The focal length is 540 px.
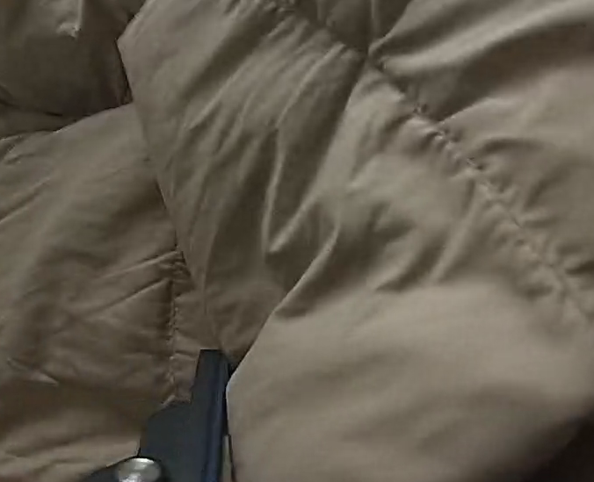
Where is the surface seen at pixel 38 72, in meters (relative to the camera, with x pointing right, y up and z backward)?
(-0.092, 0.061, -0.172)

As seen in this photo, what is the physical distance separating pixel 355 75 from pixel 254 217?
0.115ft

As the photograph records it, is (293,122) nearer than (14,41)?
Yes

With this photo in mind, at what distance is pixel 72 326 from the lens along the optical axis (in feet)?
0.476

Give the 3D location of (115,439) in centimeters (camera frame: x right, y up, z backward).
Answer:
(-5.0, -5.6, -13.8)

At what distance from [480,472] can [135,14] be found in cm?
16.1

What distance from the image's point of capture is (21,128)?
0.619 feet

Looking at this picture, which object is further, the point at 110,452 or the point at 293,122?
the point at 110,452

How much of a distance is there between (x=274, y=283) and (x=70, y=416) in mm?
83

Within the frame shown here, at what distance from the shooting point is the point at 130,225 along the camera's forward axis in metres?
0.149

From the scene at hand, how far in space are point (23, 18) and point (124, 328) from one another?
122 mm

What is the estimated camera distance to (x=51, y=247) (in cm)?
15.4

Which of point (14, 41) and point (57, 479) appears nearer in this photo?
point (57, 479)

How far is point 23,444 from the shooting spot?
144mm

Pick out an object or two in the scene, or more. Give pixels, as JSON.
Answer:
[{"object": "sleeve cuff", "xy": [392, 466]}]

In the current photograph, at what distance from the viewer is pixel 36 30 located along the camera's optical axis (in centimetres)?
16.7

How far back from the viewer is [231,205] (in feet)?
0.374

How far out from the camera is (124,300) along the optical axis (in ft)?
0.467
